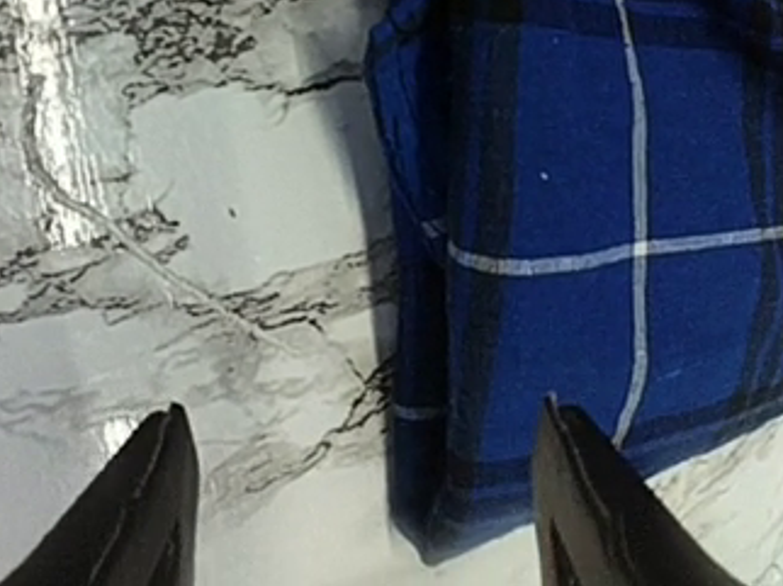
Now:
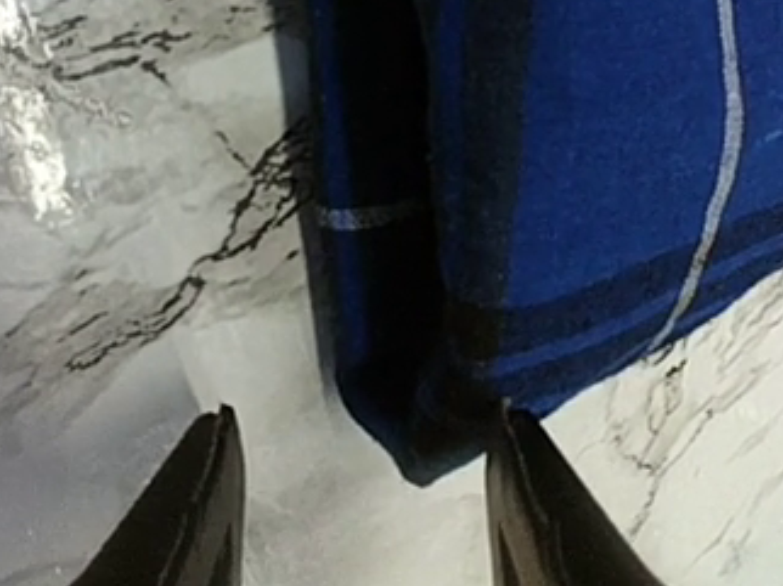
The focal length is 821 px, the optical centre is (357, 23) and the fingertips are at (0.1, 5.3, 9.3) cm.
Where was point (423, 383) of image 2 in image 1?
[435, 502]
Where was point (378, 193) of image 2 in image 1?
[438, 399]
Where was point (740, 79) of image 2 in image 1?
[647, 342]
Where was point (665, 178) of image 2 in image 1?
[584, 400]
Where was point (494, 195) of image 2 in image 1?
[474, 404]
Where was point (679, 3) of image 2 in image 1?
[601, 304]
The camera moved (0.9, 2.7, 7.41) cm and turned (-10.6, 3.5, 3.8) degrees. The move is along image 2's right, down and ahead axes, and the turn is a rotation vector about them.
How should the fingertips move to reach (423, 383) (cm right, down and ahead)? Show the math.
Match in image 1: (435, 502)
Lens distortion: too large to triangulate
Depth by eye ≈ 10.0 cm
Right of the camera ≈ 0.8 cm
Down from the camera ≈ 4.7 cm
From the fingertips = (right, down, depth) - fingertips = (0.8, 4.7, 10.0) - (0.1, 5.3, 9.3) = (0.7, -0.6, 0.7) cm
Between the fingers? maybe
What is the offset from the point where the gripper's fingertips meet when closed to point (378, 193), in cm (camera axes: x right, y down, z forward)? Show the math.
Match in image 1: (438, 399)
Lens distortion: too large to triangulate
Depth by eye ≈ 10.7 cm
Right of the camera = (x - centre x) · depth / focal length = (378 - 357) · 10.7 / 821 = 0.3 cm
Down from the camera = (y - centre y) · depth / focal length = (193 - 23) · 10.7 / 821 = 2.2 cm
From the fingertips = (right, down, depth) - fingertips = (0.3, 2.2, 10.7) - (0.1, 5.3, 9.3) = (0.2, -3.1, 1.4) cm
Between the fingers? no
